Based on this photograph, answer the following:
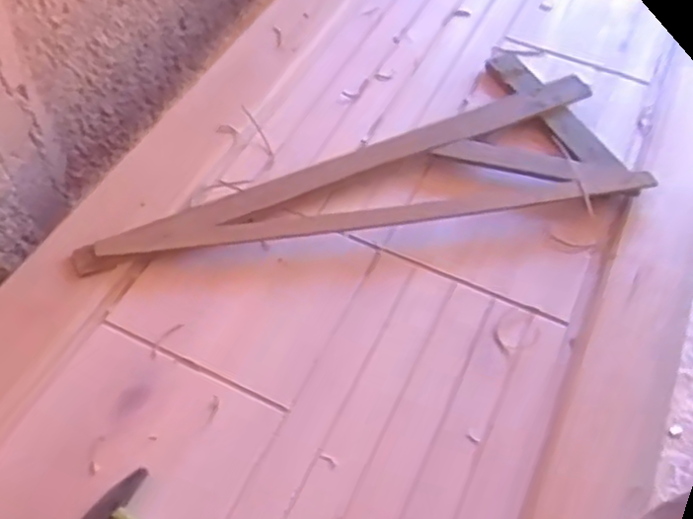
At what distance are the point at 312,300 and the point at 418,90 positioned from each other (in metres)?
0.527

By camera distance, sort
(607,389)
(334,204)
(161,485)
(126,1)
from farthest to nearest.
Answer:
(126,1), (334,204), (607,389), (161,485)

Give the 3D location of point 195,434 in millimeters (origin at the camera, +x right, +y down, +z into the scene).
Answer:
(-166, 193, 760)

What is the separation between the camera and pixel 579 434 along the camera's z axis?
0.772 metres

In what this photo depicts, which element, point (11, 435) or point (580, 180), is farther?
point (580, 180)

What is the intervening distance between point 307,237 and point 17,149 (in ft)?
1.399

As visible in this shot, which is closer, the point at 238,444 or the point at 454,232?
the point at 238,444

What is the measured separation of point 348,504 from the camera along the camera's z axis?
71.8cm

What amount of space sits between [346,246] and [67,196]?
19.44 inches

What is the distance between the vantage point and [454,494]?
733 millimetres

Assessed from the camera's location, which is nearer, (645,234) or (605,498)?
(605,498)

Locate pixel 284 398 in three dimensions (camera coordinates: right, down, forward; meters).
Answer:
(-0.070, 0.158, 0.787)

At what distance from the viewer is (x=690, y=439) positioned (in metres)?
1.595

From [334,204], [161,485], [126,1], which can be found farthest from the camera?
[126,1]

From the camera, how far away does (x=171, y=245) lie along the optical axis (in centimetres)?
86.4

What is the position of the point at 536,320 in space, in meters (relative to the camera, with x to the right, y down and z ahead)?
(0.238, 0.076, 0.862)

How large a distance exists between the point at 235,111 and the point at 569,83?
0.540 metres

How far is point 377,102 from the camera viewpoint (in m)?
1.157

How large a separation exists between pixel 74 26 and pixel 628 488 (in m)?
0.938

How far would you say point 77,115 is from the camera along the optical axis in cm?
106.6

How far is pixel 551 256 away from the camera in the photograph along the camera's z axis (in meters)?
0.916

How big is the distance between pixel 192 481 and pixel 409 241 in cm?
40.5

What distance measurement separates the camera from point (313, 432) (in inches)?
30.03
